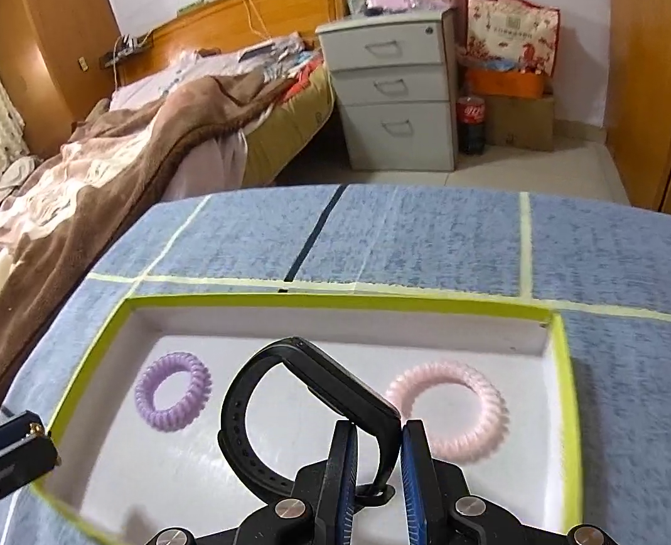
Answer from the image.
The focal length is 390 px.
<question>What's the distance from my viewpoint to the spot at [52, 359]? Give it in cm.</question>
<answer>I'd say 27.8 cm.</answer>
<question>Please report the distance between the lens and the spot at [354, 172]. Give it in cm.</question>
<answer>It's roughly 143.4 cm from the lens.</answer>
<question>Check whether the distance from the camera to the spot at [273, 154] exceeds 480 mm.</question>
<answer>Yes.</answer>
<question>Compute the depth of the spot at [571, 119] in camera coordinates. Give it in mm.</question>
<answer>The camera is 1349 mm from the spot at [571, 119].</answer>
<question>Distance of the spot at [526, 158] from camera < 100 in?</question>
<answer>Yes.</answer>
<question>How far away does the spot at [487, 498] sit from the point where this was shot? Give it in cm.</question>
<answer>Roughly 13.3 cm.</answer>
